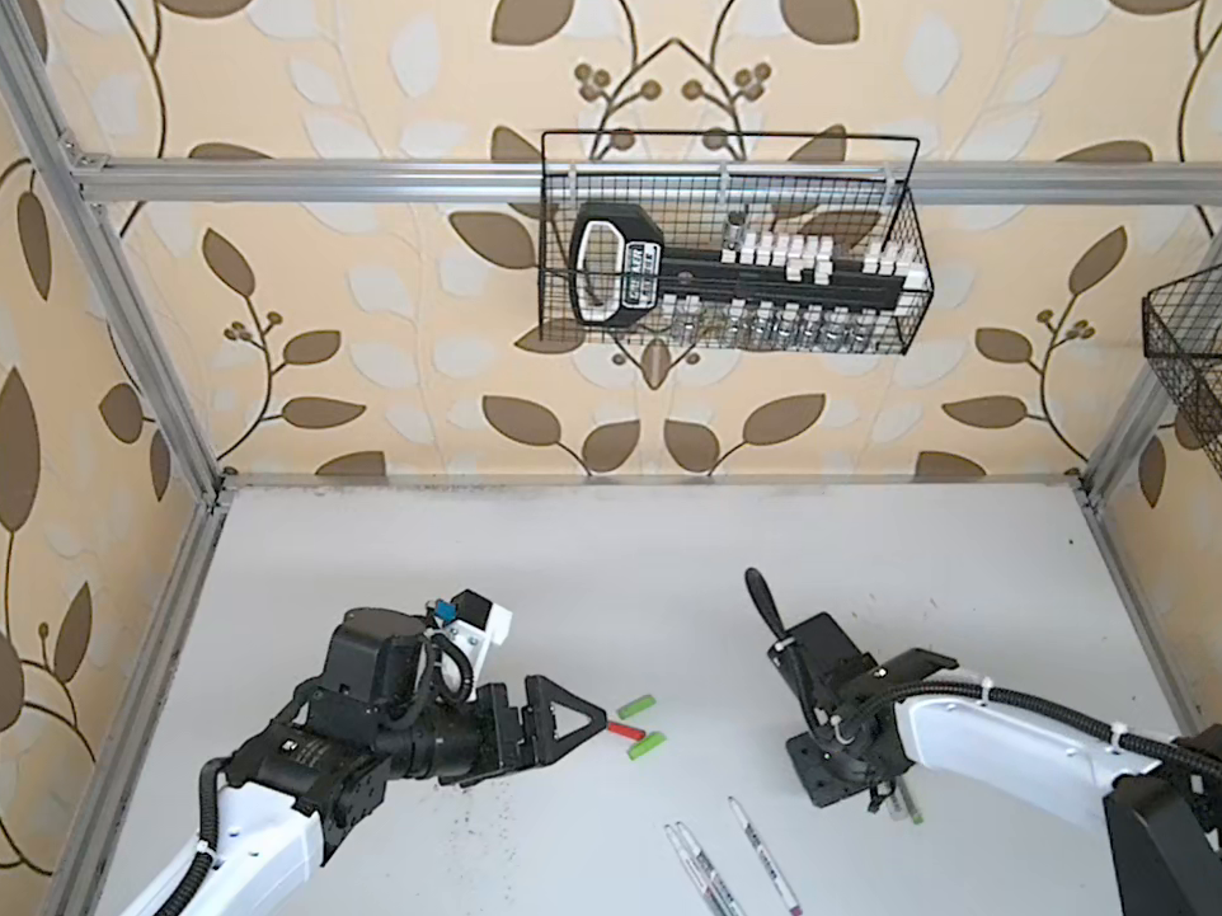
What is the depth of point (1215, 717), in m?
1.04
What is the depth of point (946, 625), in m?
1.10
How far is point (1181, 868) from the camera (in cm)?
46.9
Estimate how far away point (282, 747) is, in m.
0.59
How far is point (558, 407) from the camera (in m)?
1.20
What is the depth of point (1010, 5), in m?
0.83
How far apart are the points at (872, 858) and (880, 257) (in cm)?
56.2
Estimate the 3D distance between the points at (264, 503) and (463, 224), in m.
0.48
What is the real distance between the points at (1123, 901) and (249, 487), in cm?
112.4
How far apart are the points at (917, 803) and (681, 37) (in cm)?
76.8
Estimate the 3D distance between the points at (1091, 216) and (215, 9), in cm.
89.1
